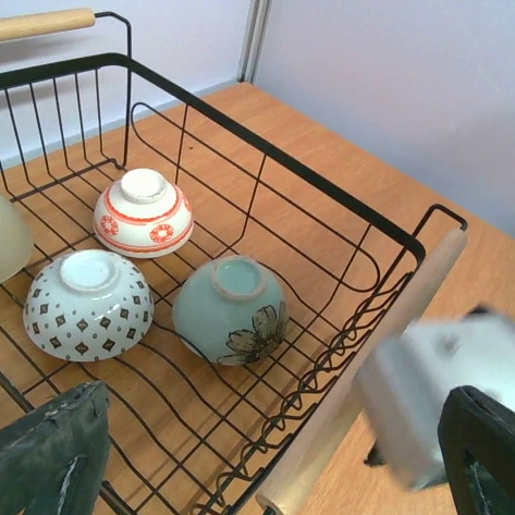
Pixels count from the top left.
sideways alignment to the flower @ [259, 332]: 0.7 inches to the left
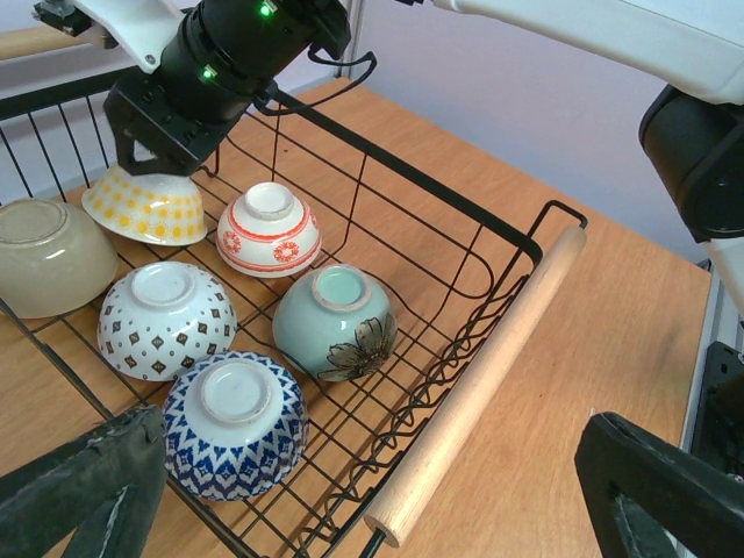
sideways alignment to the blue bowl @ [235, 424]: 3.8 inches to the left
